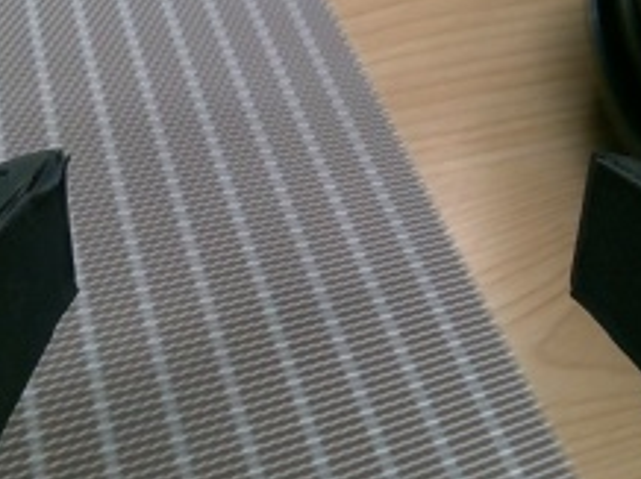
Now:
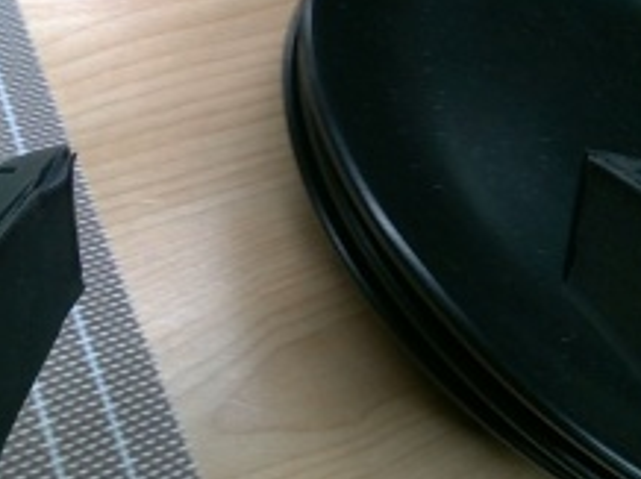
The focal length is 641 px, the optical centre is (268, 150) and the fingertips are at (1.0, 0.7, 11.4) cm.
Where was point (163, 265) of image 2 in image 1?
[472, 206]
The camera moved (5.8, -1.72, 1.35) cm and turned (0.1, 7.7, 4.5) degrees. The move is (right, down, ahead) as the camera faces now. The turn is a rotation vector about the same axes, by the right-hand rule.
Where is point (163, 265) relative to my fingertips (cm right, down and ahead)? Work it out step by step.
Match in image 1: (472, 206)
Lens distortion: small
With the camera's turn undone = (472, 206) rotated by (-0.1, -7.7, -4.5) degrees = (384, 193)
Shift in x = 384 - 163 = 221 px
Pixels from centre = 384 - 268 = 116 px
Depth = (focal length * move right - pixels from centre * move ahead) / shift = (641 * 5.8 - 116 * 1.35) / 221 = (3717.8 - 156.6) / 221 = 3561.2 / 221 = 16.1 cm
Right of the camera = (x - centre x) * depth / focal length = (163 - 268) * 16.1 / 641 = -2.6 cm
Down from the camera = (y - centre y) * depth / focal length = (265 - 150) * 16.1 / 641 = 2.9 cm
Offset = (right, down, depth) - fingertips = (-2.6, 2.9, 16.1) - (1.0, 0.7, 11.4) = (-3.6, 2.2, 4.7) cm
Is that point where the fingertips would close? no
